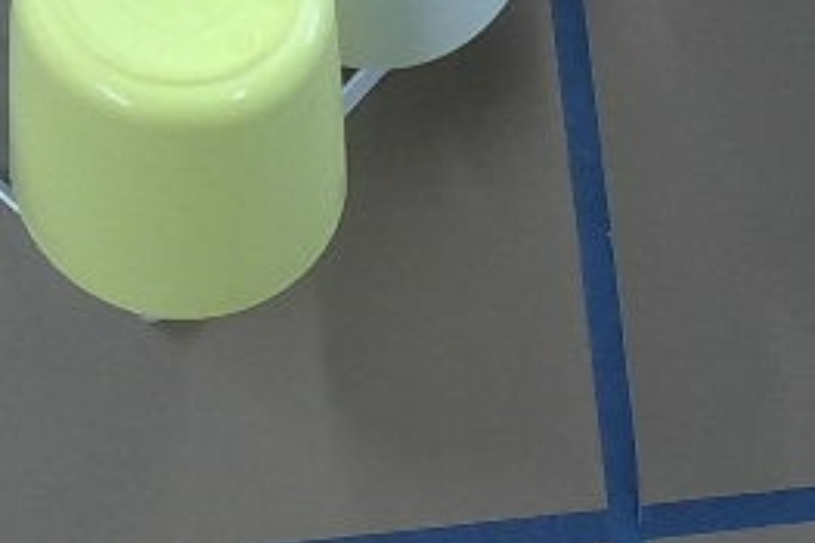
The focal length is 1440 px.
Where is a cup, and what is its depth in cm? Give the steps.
Location: (181, 159)
Edges: (11, 93), (339, 74)
Span in the image = sqrt((339 - 11)^2 + (93 - 74)^2) = 329 px
Actual span ≈ 6.2 cm
Distance from the camera = focal length * actual span / span in the image = 1440 * 6.2 / 329 = 27.1 cm
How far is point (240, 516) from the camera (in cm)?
40.8
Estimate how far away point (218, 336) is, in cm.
41.2
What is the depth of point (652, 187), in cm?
41.7
